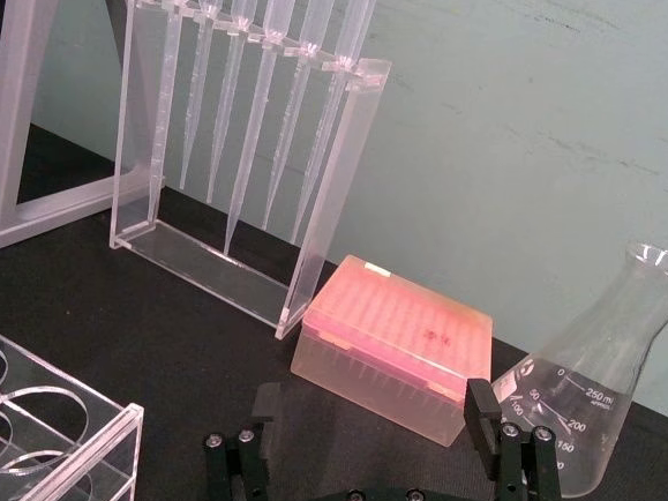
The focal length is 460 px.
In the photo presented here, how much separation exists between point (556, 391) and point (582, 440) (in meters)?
0.028

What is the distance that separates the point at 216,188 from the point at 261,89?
51.6 cm

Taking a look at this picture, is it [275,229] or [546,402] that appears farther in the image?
[275,229]

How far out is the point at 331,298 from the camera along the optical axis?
287 millimetres

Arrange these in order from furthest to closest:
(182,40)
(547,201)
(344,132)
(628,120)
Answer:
(182,40) > (547,201) > (628,120) > (344,132)

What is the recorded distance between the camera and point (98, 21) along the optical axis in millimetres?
721

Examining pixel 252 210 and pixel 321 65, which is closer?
pixel 321 65

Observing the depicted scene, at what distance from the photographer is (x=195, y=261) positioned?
0.354 metres

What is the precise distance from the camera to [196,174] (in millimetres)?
776

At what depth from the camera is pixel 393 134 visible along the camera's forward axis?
643 millimetres

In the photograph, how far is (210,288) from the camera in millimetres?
336

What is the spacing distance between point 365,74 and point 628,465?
1.039 ft

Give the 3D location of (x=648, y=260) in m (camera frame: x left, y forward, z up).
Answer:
(-0.169, 0.240, -0.005)

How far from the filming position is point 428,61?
1.935ft

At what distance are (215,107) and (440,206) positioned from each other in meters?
0.379

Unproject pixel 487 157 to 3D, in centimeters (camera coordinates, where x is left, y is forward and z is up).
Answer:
(-20.8, 61.2, 12.6)

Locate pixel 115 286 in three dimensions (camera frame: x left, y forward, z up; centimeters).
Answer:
(15.0, 31.4, -2.5)

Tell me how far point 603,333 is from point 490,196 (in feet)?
1.365

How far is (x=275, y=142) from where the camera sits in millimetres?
702

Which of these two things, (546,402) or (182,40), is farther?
(182,40)

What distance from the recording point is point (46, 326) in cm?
26.8

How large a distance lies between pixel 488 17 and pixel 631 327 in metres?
0.453

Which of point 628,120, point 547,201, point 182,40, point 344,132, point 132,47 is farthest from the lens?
point 182,40
